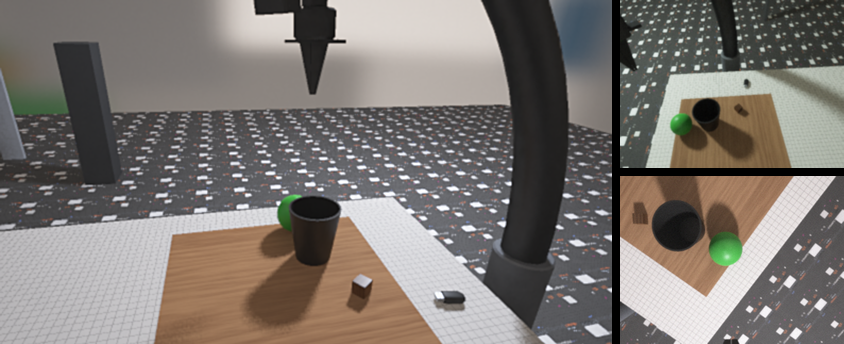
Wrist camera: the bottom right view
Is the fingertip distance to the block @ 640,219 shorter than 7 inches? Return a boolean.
false
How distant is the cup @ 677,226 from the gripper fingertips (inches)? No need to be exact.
11 inches
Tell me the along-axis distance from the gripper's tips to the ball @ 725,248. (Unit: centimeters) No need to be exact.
17 centimeters
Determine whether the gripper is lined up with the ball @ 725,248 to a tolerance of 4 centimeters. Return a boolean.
false
